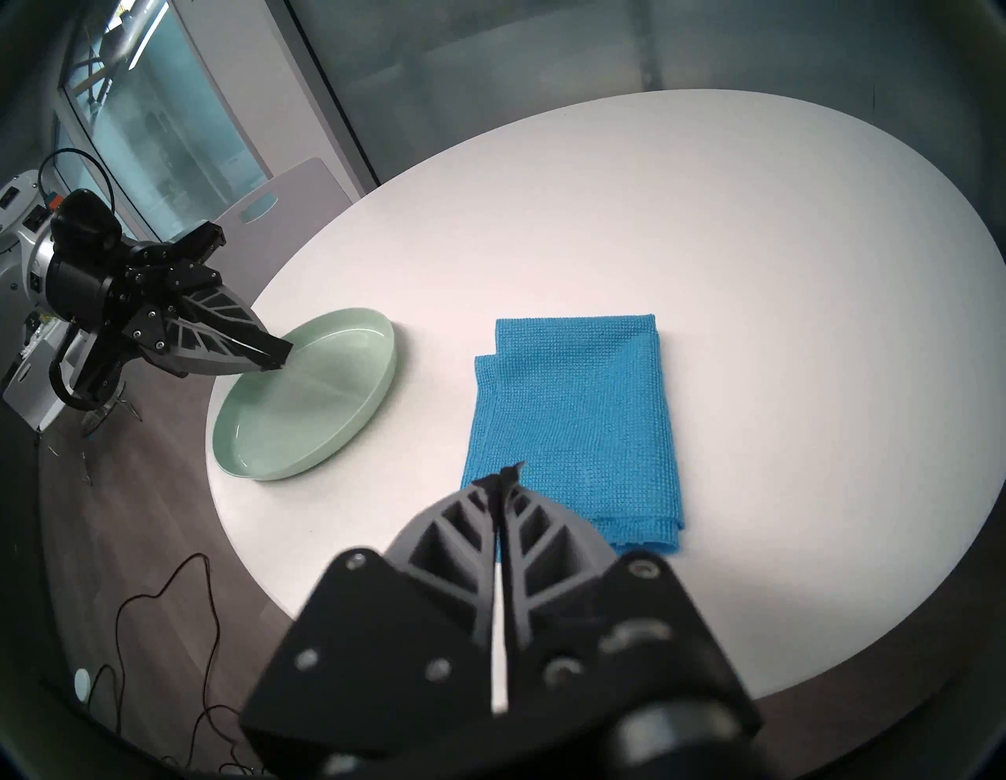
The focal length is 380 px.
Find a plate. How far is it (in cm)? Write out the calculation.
Pixel: (321, 398)
Opposite edges: (226, 472), (390, 322)
Apparent size = √((390 - 226)² + (472 - 322)²) = 222 px
Physical size ≈ 19.0 cm
Depth = focal length × physical size / apparent size = 380 × 19.0 / 222 = 32.5 cm
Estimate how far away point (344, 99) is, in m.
1.07
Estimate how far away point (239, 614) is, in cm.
103.4
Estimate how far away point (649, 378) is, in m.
0.21
